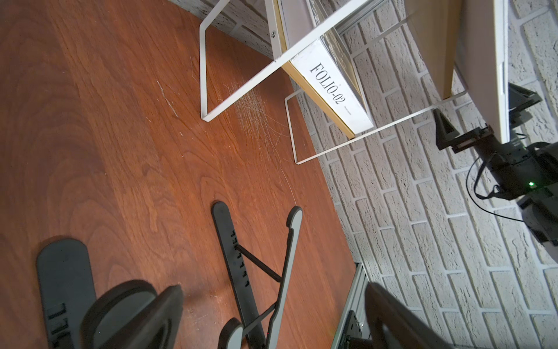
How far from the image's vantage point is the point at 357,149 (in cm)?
67.1

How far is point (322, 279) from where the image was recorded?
48.2 centimetres

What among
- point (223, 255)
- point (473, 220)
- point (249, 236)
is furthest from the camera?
point (473, 220)

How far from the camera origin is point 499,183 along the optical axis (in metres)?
0.38

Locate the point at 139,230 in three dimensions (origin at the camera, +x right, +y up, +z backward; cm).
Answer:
(-14.9, -5.2, -21.5)

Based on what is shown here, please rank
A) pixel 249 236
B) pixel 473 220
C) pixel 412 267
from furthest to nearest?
pixel 412 267
pixel 473 220
pixel 249 236

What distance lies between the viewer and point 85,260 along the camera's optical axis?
175mm

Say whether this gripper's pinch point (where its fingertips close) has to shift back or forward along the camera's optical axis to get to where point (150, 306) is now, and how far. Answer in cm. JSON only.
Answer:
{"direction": "back", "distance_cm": 2.1}

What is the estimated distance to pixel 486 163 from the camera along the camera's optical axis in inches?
14.95

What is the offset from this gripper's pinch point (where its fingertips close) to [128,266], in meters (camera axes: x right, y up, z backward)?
(-0.149, -0.032, -0.103)

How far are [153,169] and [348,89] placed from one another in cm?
30.4

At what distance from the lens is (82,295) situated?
167 mm

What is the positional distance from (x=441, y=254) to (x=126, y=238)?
0.78 metres

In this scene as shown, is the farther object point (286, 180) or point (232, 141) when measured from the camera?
point (286, 180)

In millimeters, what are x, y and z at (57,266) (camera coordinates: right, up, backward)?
(-179, -67, -161)

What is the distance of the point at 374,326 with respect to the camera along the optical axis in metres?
0.09

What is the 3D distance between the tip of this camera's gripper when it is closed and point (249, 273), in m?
0.24

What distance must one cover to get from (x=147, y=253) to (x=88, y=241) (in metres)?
0.05

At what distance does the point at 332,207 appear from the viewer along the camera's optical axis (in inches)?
26.37

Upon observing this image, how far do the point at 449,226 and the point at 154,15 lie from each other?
2.751 feet

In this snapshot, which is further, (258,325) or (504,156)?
(504,156)

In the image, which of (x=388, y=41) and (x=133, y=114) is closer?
(x=133, y=114)

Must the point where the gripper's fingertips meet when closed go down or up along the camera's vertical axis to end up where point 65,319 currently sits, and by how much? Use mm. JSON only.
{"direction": "down", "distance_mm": 54}

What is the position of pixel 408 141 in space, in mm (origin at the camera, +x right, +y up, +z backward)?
(403, 109, -590)

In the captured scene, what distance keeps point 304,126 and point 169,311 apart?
0.65m

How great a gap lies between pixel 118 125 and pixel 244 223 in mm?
213

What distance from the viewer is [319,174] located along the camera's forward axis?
66.2 centimetres
